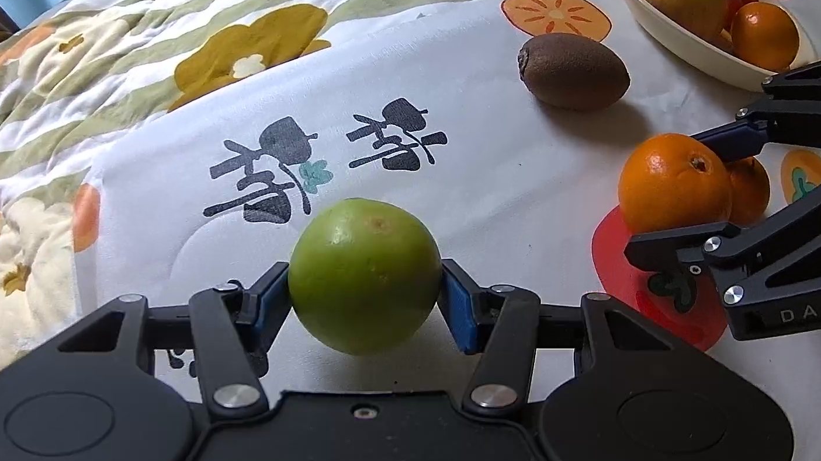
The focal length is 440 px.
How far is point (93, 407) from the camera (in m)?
0.051
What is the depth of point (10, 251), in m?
0.460
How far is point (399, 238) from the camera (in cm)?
12.4
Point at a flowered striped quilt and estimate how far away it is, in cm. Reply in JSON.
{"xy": [7, 129], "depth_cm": 62.1}
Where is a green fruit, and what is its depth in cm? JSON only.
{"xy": [364, 266], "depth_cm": 11.8}
